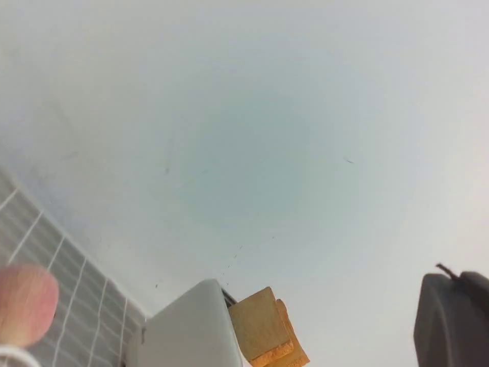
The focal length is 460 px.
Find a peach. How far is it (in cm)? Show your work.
Location: (12, 296)
Endpoints: (7, 343), (13, 266)
Size in pixels = sqrt((13 - 7)^2 + (343 - 266)^2) = 77 px
Physical size ≈ 7.0 cm
Distance = focal length * physical size / size in pixels = 460 * 7.0 / 77 = 41.8 cm
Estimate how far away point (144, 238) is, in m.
0.792
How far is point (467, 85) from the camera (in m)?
0.778
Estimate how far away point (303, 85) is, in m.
0.746
